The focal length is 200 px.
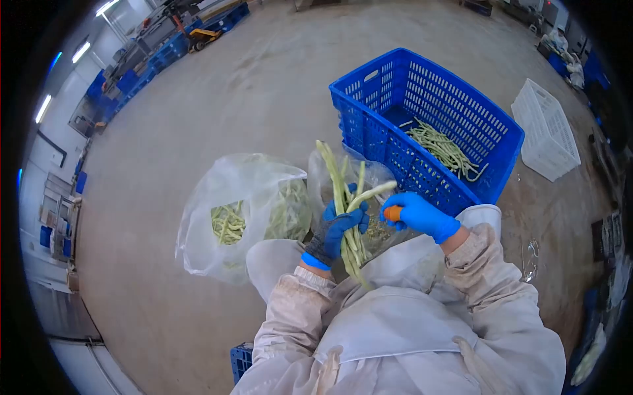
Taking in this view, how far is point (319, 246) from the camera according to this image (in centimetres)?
36.7

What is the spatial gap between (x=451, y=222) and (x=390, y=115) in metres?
0.961

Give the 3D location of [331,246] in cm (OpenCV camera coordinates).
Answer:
(0.4, 7.0, 36.9)

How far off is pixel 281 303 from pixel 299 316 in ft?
0.150

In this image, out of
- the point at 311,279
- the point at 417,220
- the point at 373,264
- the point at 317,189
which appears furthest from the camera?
the point at 317,189

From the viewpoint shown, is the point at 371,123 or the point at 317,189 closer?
the point at 371,123

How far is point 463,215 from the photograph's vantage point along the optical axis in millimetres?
443

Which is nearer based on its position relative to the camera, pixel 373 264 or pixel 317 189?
pixel 373 264

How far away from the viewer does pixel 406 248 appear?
61.0 cm

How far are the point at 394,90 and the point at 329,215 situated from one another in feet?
3.015

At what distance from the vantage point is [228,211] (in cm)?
74.9

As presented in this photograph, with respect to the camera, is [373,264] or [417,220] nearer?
[417,220]

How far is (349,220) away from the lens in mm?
366

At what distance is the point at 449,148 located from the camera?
902 millimetres

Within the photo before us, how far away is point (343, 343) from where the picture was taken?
0.219 metres

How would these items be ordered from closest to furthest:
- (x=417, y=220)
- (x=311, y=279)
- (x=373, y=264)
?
(x=417, y=220), (x=311, y=279), (x=373, y=264)

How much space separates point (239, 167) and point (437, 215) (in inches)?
24.55

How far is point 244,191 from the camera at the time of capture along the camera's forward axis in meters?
0.624

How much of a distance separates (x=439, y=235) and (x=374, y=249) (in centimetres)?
51.2

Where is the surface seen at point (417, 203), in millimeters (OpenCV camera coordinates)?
(149, -8, 325)

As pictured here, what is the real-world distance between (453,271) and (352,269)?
20.3 centimetres

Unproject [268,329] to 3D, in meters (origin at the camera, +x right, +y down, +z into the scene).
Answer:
(-0.107, 0.213, 0.299)

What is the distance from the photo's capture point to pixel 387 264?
63.1 centimetres
